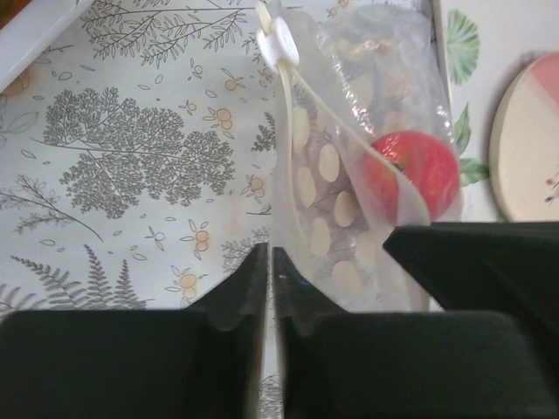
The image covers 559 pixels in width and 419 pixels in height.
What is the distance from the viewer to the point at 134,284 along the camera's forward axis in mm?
253

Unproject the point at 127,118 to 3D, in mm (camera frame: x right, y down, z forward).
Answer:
(-103, -67, 241)

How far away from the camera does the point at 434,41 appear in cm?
33.6

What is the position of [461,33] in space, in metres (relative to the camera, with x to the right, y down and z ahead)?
(0.189, -0.180, 0.339)

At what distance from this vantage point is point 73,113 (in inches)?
9.00

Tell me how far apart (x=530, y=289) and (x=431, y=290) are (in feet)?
0.11

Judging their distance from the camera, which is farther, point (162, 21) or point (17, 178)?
point (162, 21)

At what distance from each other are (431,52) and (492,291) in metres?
0.29

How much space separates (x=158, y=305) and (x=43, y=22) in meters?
0.20

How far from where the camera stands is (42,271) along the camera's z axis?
230 mm

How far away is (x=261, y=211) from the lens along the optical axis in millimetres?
285

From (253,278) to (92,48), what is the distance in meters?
0.22

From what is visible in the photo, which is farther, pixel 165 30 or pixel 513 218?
pixel 513 218

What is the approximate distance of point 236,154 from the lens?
273 mm

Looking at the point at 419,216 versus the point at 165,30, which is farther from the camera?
the point at 165,30

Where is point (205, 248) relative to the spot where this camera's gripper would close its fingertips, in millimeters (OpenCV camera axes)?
(-51, 10, 121)

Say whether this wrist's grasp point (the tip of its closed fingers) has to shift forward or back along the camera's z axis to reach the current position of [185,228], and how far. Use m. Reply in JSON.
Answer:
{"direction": "forward", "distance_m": 0.114}

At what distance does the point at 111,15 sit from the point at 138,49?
1.04 inches

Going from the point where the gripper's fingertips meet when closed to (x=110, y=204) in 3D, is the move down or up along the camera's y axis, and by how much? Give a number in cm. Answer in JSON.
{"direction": "up", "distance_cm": 2.4}

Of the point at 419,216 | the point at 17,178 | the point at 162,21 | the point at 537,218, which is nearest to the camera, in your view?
the point at 419,216

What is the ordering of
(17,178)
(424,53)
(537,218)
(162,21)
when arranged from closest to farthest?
1. (17,178)
2. (162,21)
3. (424,53)
4. (537,218)

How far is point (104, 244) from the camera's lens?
243 millimetres

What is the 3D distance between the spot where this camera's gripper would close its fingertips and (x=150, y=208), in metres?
0.14

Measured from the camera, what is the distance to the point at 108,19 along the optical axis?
0.758 ft

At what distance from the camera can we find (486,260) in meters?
0.12

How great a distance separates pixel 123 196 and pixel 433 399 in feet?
0.82

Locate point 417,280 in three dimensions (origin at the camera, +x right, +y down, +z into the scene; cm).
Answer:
(5.8, 2.7, 13.8)
